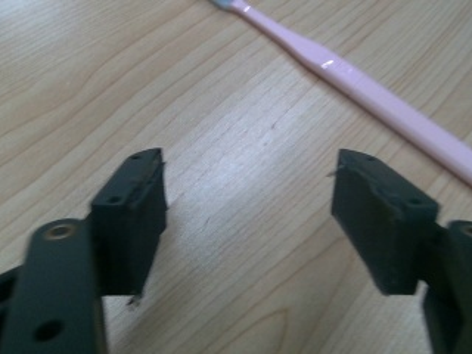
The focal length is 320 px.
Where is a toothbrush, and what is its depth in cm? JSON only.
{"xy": [441, 145], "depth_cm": 14.0}
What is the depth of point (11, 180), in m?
0.123
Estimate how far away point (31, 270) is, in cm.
6.0
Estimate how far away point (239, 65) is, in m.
0.151
